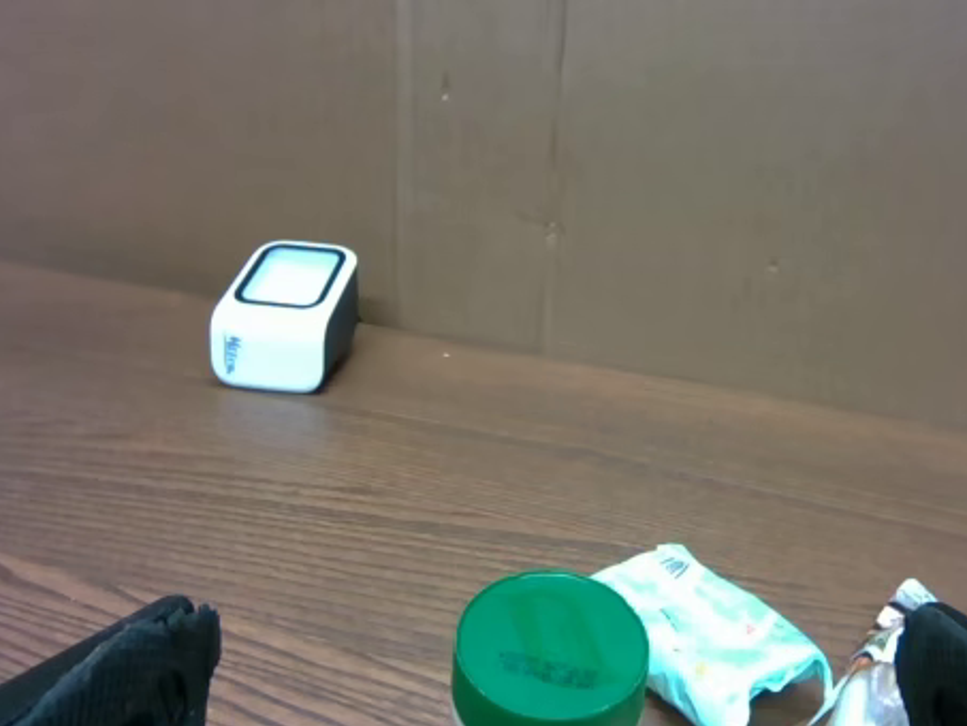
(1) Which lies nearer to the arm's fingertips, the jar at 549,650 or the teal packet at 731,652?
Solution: The jar
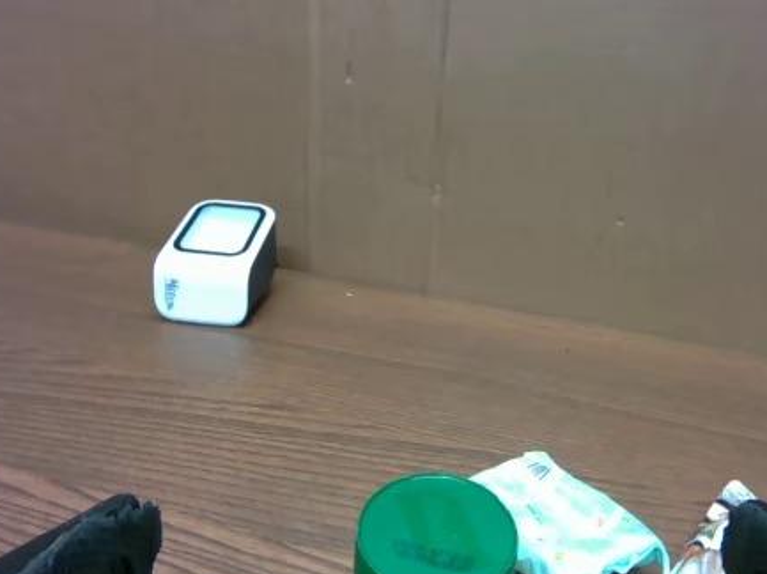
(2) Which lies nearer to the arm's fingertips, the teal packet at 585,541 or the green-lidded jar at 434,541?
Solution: The green-lidded jar
